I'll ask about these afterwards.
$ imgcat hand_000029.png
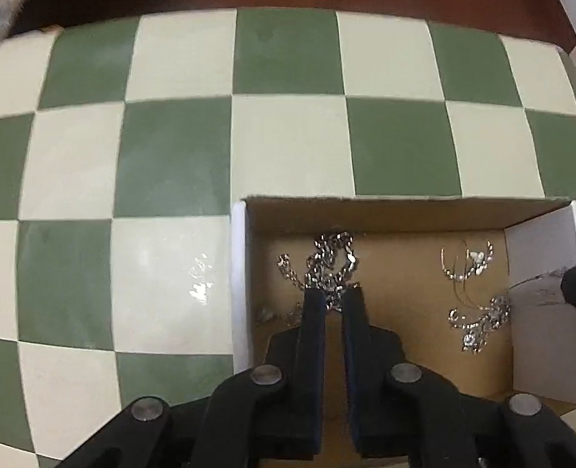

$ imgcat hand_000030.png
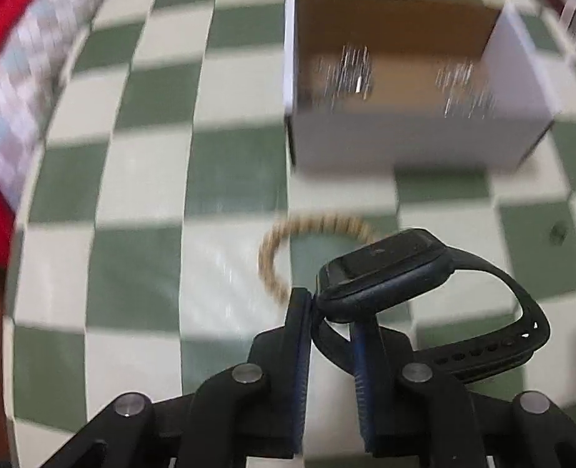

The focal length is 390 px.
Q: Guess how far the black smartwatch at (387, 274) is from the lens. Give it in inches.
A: 4.1
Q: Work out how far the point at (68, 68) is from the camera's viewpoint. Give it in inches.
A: 13.2
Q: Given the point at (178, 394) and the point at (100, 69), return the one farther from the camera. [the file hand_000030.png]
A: point at (100, 69)
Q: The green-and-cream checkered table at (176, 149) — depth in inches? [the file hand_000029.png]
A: 9.1
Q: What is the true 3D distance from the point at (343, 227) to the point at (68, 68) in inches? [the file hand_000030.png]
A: 13.2
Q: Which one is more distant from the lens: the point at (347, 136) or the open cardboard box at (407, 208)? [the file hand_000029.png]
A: point at (347, 136)
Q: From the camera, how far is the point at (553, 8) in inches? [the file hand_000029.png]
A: 31.2
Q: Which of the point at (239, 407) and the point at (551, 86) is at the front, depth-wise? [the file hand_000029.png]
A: point at (239, 407)
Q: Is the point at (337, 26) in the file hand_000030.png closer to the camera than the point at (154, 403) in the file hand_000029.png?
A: No
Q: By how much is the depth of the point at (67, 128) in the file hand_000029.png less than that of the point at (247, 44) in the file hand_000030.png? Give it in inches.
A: 3.7
